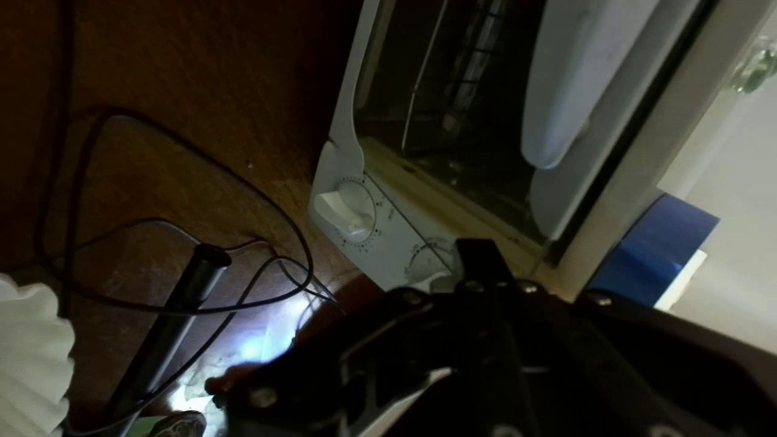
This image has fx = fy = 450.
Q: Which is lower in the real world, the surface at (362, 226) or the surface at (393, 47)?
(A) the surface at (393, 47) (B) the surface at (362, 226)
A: A
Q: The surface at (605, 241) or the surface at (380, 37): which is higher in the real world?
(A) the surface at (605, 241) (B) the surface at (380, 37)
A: A
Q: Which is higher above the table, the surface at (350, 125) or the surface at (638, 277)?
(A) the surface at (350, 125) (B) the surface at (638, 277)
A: B
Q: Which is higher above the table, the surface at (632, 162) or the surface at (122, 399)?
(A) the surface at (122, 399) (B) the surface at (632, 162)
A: B
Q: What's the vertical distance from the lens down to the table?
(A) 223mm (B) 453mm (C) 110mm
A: A
